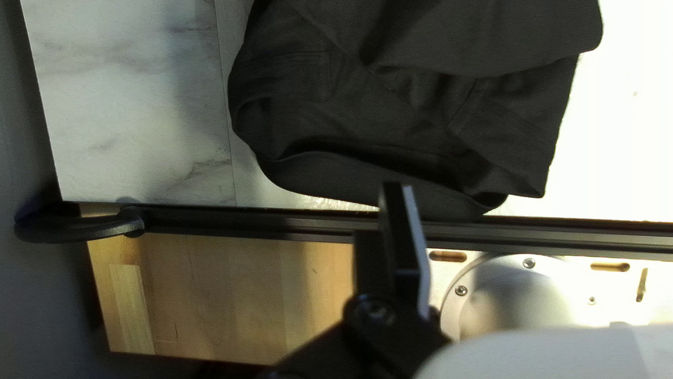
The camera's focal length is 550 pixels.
How far is the point at (221, 2) from where the picture was taken in m? Return JSON.

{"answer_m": 0.402}

Could you estimate how far the point at (217, 191) is from the camera in m? Return JSON.

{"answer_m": 0.453}

Distance of the point at (583, 9) from camera < 0.8 metres? Return JSON.

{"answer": true}

In this picture, how far from the camera is the point at (530, 118) in m? Return JSON.

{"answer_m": 0.357}

How much extra distance from the camera does the point at (150, 45) have compared with the point at (488, 93) in m? Return JSON.

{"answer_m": 0.066}

Tell me the distance from the viewpoint to the point at (429, 14). I need it in m. Return JSON.

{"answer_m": 0.335}

